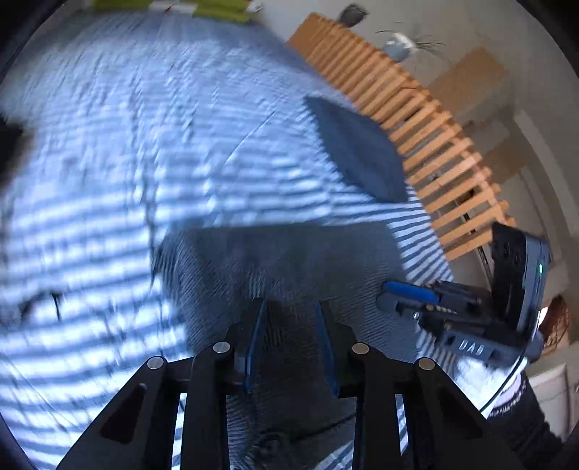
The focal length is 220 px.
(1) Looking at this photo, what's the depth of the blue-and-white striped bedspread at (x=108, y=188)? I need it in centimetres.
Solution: about 16.2 cm
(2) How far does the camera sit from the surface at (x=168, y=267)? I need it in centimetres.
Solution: about 17.4 cm
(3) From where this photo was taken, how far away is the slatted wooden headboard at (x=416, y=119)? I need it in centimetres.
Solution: about 57.0 cm
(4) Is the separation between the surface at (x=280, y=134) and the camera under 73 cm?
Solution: yep
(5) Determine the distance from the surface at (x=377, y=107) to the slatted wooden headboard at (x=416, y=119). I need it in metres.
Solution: about 0.164 m
